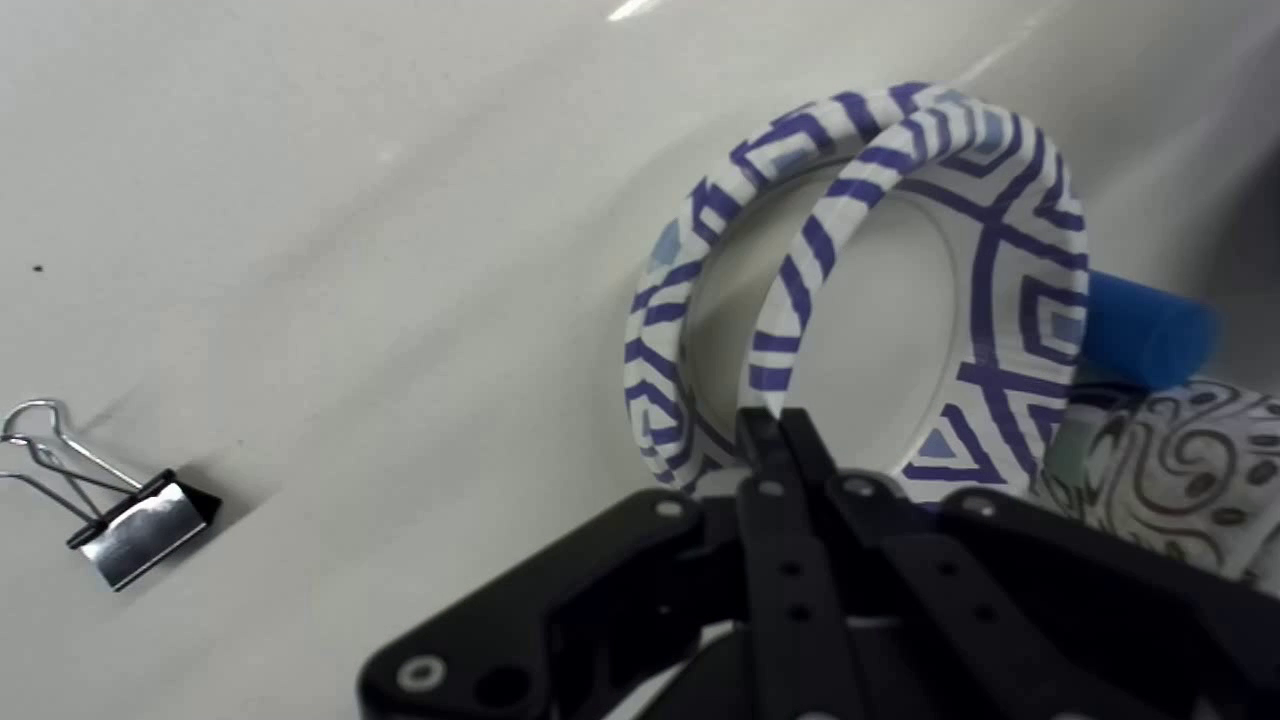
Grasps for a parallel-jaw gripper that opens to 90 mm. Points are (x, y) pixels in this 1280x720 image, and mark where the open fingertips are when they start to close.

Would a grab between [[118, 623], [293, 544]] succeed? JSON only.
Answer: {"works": false, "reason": "misses"}

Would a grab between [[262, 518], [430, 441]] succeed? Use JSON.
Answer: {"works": false, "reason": "misses"}

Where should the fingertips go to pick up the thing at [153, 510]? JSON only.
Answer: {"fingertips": [[62, 563], [247, 482]]}

